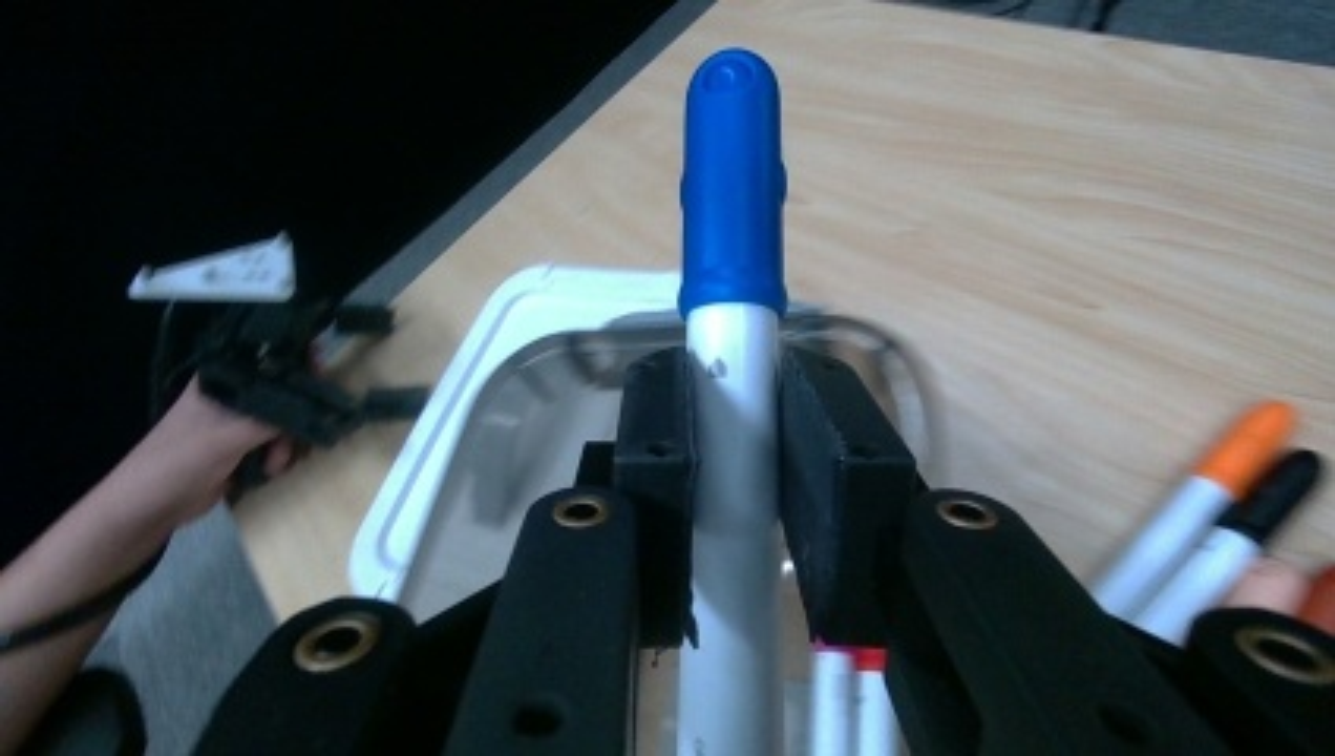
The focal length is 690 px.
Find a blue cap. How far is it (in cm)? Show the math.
Position in the image: (735, 181)
Edges: (681, 184), (785, 184)
Span in pixels = 785 − 681 = 104 px
True span ≈ 1.8 cm
Distance = focal length × true span / span in pixels = 690 × 1.8 / 104 = 11.9 cm
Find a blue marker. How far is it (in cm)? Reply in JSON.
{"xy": [735, 300], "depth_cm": 10.3}
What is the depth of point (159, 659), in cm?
127.9
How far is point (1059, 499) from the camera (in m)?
0.291
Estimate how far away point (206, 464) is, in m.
0.417
